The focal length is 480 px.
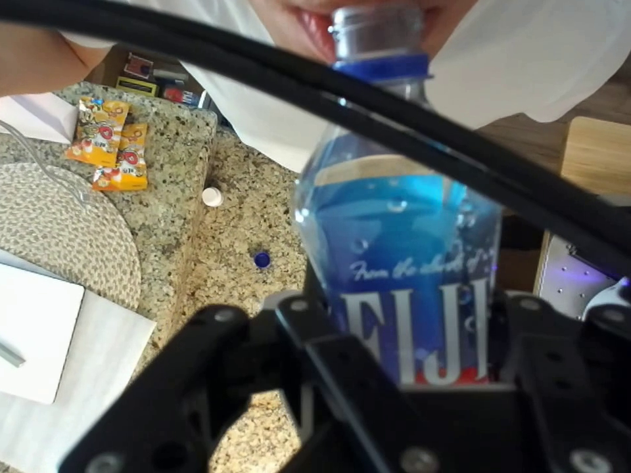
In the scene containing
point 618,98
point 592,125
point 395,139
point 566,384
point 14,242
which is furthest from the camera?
point 618,98

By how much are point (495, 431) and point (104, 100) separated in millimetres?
848

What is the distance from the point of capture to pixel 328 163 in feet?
0.452

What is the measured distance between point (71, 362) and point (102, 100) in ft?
1.425

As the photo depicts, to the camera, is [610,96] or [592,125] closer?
[592,125]

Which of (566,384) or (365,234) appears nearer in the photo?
(566,384)

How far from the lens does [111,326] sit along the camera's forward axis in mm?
771

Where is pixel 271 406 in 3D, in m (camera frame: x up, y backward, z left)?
(-0.326, -0.921, 0.085)

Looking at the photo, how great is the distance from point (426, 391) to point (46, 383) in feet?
2.726

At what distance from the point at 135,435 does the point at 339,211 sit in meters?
0.076

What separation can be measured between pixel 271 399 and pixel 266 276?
9.28 inches

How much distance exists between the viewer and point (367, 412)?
0.080m

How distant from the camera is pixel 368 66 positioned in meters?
0.142

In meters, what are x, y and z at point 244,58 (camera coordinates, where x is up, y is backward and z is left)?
(0.042, -0.112, 0.017)

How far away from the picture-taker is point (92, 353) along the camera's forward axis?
769 millimetres

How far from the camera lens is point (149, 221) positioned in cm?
79.0

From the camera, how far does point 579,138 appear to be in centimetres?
87.7

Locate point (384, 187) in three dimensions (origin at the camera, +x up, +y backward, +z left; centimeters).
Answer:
(1.3, -13.1, -1.9)

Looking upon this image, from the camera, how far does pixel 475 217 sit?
0.132 metres

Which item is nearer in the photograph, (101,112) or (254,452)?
(101,112)

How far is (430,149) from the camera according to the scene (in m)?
0.115

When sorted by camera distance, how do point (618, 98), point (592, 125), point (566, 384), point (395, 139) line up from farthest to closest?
1. point (618, 98)
2. point (592, 125)
3. point (395, 139)
4. point (566, 384)

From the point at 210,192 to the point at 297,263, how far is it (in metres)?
0.210
